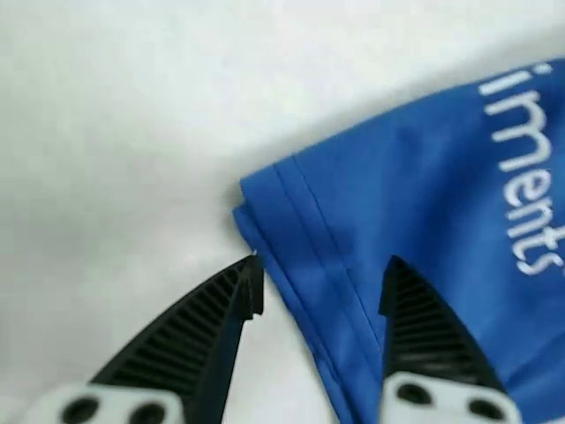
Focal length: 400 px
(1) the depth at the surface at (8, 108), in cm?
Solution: 12.7 cm
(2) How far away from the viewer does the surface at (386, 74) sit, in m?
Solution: 0.123 m
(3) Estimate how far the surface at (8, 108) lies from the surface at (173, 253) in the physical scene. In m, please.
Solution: 0.070 m
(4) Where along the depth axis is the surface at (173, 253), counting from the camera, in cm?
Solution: 14.6 cm
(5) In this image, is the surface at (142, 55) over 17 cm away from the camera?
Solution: No
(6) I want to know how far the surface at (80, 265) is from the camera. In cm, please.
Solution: 14.8 cm
